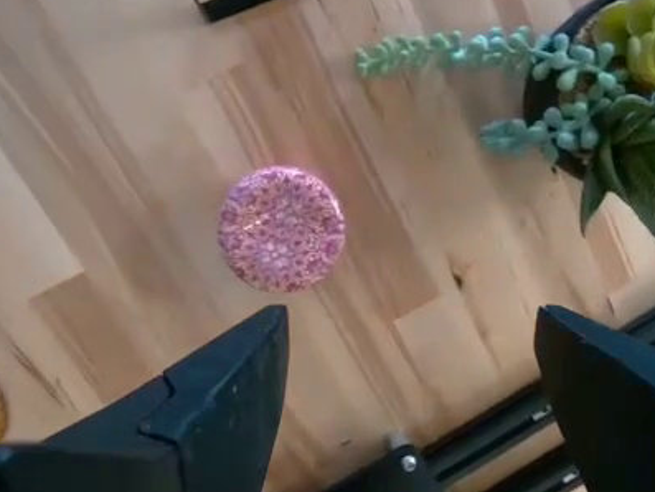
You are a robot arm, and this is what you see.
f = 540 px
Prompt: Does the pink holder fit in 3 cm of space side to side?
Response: No.

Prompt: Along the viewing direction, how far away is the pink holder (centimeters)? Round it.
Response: 26 cm.

